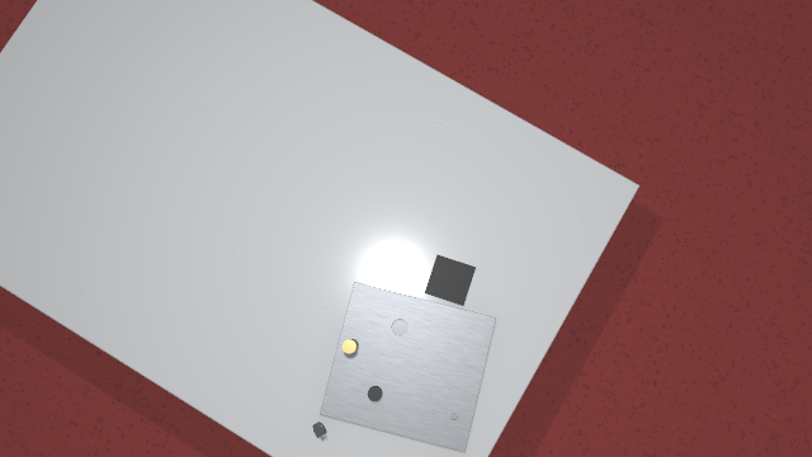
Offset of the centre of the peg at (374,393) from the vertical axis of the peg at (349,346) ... 7 cm
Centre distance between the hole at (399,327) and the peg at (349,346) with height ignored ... 7 cm
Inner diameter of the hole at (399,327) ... 2 cm
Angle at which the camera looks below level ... 82°
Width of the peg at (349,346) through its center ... 2 cm
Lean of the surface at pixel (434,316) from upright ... 90°
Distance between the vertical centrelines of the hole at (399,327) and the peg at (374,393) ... 10 cm
